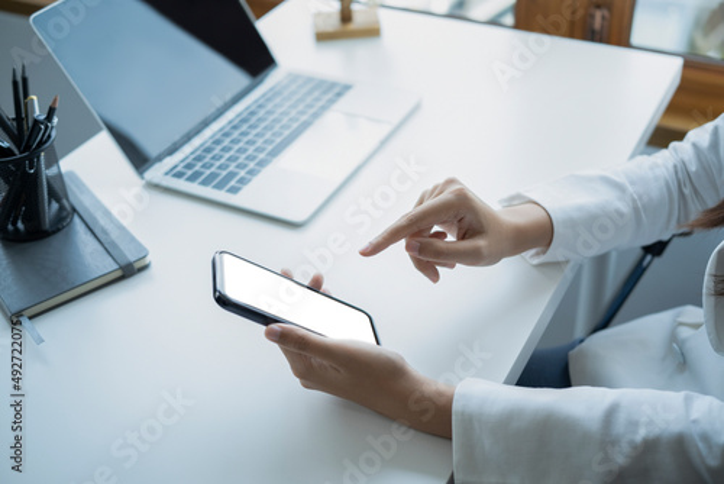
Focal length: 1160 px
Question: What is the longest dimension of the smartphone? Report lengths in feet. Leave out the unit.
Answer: 0.5

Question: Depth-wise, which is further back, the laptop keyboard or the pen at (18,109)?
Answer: laptop keyboard

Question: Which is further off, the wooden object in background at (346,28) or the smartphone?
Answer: wooden object in background

